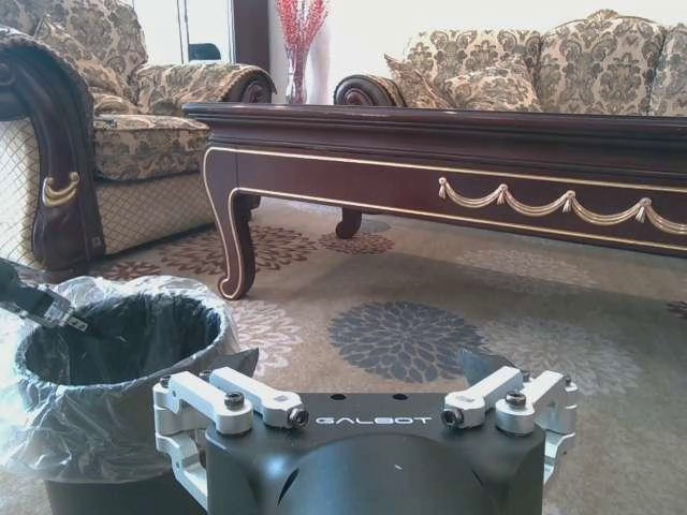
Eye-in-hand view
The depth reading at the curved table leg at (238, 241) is 110 centimetres.
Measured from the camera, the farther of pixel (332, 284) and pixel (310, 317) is pixel (332, 284).
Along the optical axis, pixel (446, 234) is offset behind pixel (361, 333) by 84 centimetres.
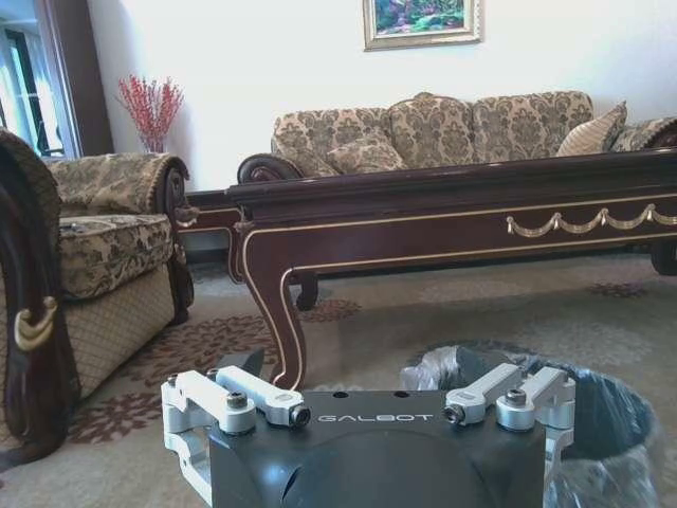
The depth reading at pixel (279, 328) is 99 centimetres.
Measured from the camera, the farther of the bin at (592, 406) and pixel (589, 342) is pixel (589, 342).
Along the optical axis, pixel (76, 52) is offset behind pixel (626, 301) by 107 centimetres.
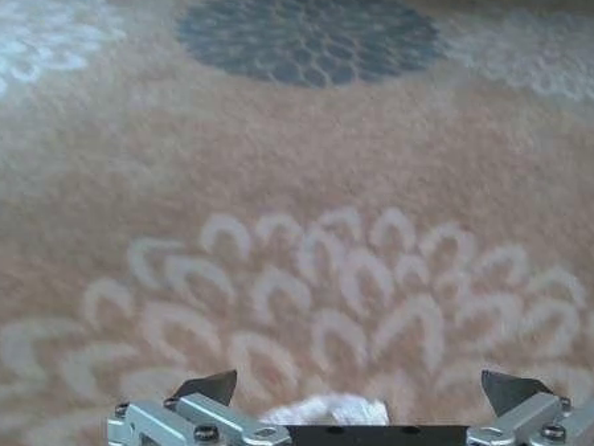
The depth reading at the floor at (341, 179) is 45 centimetres.
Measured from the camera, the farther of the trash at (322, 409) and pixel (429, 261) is pixel (429, 261).
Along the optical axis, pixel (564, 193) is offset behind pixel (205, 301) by 9 centimetres.
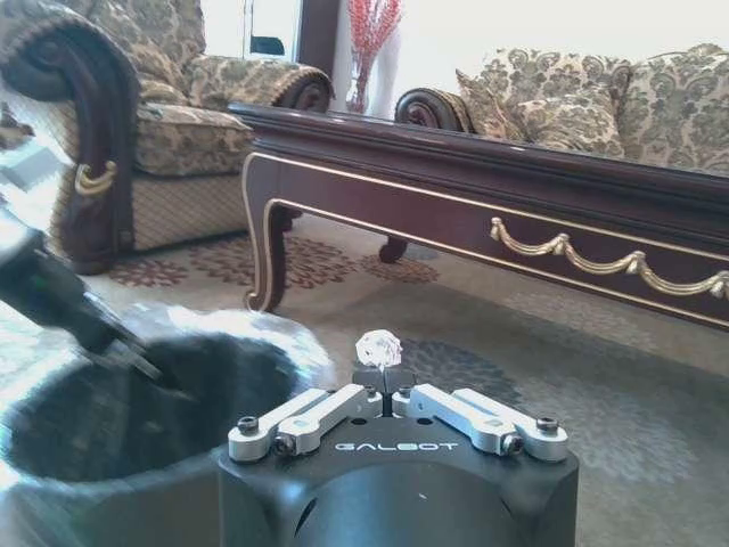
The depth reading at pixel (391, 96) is 301 centimetres.
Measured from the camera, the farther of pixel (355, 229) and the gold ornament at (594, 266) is pixel (355, 229).
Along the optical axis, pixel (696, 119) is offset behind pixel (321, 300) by 66 centimetres.
